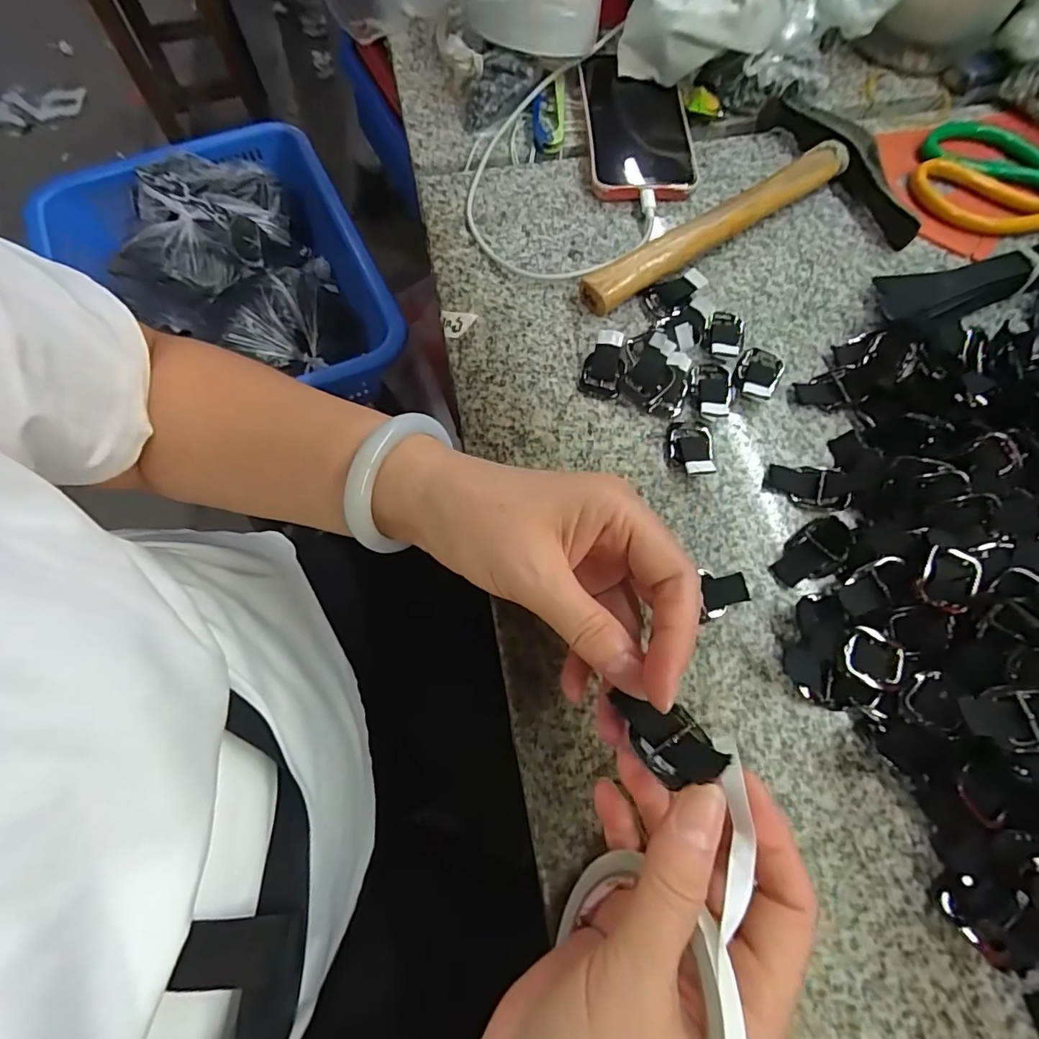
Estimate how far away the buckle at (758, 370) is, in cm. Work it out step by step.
Opposite edges: (768, 351), (746, 397)
Physical size ≈ 3.0 cm
Size in the image = sqrt((768 - 746)^2 + (397 - 351)^2) = 51 px
Focal length ≈ 530 px
Depth = focal length * physical size / size in the image = 530 * 3.0 / 51 = 31.2 cm
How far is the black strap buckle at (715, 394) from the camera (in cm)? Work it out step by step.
Opposite edges: (712, 363), (712, 418)
Physical size ≈ 3.3 cm
Size in the image = 418 - 363 = 55 px
Depth = focal length * physical size / size in the image = 530 * 3.3 / 55 = 31.8 cm
